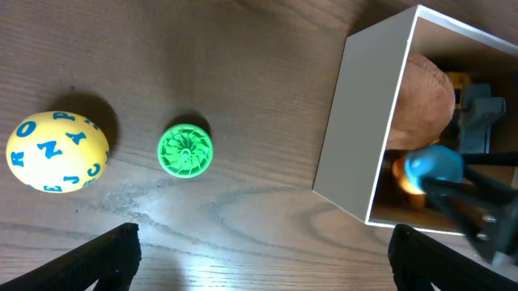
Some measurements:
1. If the blue ball located at x=432, y=165 tows the yellow letter ball located at x=56, y=151 behind it, which way is the pair heading in the image, right or left? Return JSON.
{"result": "right"}
2. If the photo is rotated 180 degrees, on which side of the yellow letter ball located at x=56, y=151 does the green ridged disc located at x=185, y=151 appear, left or right? Return JSON.
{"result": "left"}
3. If the blue ball located at x=432, y=165 tows the green ridged disc located at x=185, y=151 behind it, which way is the pair heading in the image, right or left? Return JSON.
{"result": "right"}
